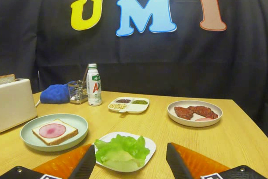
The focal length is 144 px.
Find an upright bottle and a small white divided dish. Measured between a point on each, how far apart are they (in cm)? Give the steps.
Upright bottle: at (94, 85), depth ≈ 60.7 cm
Small white divided dish: at (129, 105), depth ≈ 59.7 cm
Difference in the image plane ≈ 18.0 cm
Depth difference = 60.7 - 59.7 = 1.0 cm
Straight-line distance = √(difference in the image plane² + depth difference²) = √(18.0² + 1.0²) = 18.0 cm
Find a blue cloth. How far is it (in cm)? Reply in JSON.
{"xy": [54, 94], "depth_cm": 62.8}
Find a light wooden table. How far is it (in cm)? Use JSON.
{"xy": [221, 137], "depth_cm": 32.4}
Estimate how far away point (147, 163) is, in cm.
26.1
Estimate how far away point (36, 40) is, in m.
1.034
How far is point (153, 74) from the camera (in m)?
0.778
